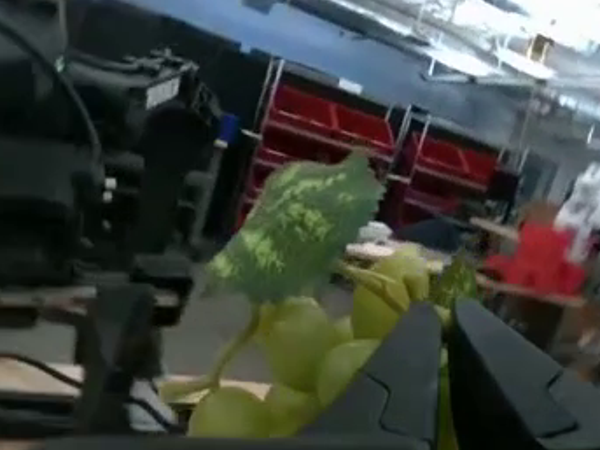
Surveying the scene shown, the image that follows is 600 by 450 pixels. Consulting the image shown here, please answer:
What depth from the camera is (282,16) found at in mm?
4723

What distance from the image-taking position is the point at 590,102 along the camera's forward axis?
15.837 ft

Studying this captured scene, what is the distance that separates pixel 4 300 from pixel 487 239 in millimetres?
3722

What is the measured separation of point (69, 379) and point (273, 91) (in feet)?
12.730

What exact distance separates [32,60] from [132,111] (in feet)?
0.342

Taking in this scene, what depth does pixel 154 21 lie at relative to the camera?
441.2 centimetres

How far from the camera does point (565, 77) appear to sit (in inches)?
180.10

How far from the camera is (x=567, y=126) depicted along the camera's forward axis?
4.914 meters

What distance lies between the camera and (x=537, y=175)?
4.990 meters

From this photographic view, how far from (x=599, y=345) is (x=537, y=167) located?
81.41 inches

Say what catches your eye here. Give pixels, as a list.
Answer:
- leaf (298, 225)

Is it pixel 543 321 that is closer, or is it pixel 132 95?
pixel 132 95

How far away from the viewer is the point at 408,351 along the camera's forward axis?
0.079m

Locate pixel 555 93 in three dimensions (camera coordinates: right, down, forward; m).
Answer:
(2.356, -1.214, 4.909)

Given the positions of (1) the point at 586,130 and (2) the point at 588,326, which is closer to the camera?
(2) the point at 588,326

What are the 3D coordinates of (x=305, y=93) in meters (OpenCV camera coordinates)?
(0.059, -1.046, 4.541)

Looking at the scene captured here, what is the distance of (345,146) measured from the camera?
4.612m

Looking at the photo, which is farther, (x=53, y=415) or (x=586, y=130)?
(x=586, y=130)
